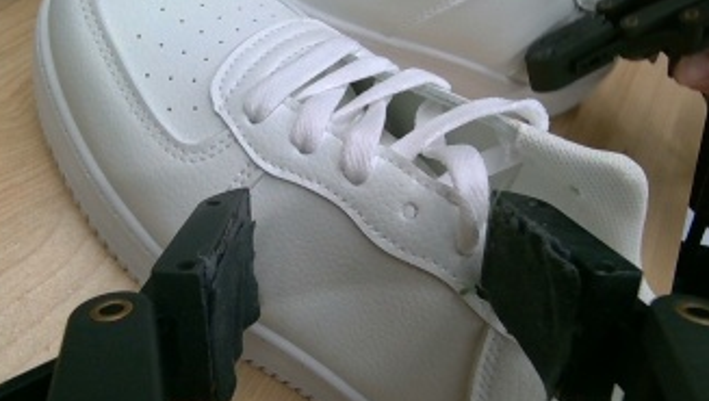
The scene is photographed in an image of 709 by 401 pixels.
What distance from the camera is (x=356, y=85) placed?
135 millimetres

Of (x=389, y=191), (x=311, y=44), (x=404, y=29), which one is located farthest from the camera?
(x=404, y=29)

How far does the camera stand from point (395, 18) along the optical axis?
22.8cm

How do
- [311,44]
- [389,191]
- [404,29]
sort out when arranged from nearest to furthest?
[389,191]
[311,44]
[404,29]

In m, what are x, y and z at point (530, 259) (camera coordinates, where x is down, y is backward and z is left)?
(0.010, -0.084, -0.030)

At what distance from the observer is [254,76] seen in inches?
5.29

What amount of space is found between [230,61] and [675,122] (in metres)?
0.416

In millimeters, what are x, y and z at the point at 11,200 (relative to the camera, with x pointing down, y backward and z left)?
(0, -150, 115)

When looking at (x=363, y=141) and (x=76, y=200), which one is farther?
(x=76, y=200)

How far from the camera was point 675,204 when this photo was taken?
1.169 ft

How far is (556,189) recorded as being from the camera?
0.102 metres

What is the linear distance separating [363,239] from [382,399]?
1.94 inches

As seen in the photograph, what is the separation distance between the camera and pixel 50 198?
156 millimetres

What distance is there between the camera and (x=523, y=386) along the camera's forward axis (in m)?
0.100

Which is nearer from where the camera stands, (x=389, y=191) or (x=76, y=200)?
(x=389, y=191)

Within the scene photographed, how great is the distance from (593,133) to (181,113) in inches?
12.01

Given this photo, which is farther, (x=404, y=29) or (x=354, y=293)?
(x=404, y=29)

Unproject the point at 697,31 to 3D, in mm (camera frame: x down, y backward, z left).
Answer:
(-77, -228, -156)

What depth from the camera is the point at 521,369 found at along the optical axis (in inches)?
3.93

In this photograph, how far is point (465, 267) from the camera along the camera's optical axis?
101 millimetres

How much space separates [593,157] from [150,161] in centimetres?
11.1

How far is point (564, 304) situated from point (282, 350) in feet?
0.278

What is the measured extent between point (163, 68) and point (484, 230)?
0.326 feet
